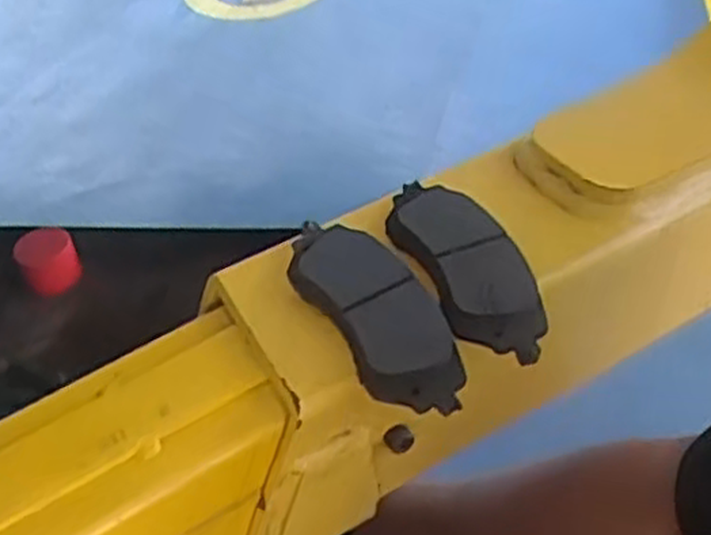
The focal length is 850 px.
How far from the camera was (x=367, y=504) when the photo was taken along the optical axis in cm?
41.4

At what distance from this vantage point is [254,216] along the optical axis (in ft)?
8.778

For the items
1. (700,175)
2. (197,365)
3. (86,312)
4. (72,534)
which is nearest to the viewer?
(72,534)

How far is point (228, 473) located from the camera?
1.190ft

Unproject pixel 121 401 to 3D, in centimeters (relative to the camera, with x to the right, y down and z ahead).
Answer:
(-10.4, 5.9, 37.5)

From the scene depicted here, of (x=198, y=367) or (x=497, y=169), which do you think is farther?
(x=497, y=169)

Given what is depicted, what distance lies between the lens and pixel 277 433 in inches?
14.53

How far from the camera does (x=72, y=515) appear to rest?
1.136 feet

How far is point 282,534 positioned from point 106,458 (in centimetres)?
9.1

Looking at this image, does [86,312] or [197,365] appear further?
[86,312]

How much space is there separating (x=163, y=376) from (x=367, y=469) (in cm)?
10.2

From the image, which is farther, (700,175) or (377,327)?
(700,175)

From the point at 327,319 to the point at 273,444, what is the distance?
0.193 feet

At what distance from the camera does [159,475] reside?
0.354m

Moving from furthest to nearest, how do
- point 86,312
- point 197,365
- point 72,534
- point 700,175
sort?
point 86,312 > point 700,175 > point 197,365 > point 72,534

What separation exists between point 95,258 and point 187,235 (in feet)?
0.356

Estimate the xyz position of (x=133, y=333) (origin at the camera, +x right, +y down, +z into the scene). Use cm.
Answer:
(-23.8, 7.0, 90.4)

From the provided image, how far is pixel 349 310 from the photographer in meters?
0.367

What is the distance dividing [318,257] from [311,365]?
0.174 ft

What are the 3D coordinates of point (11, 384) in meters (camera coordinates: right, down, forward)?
(-0.342, 0.117, 0.837)

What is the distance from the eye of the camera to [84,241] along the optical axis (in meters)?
0.959

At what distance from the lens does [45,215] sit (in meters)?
2.582

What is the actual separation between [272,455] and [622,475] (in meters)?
0.183
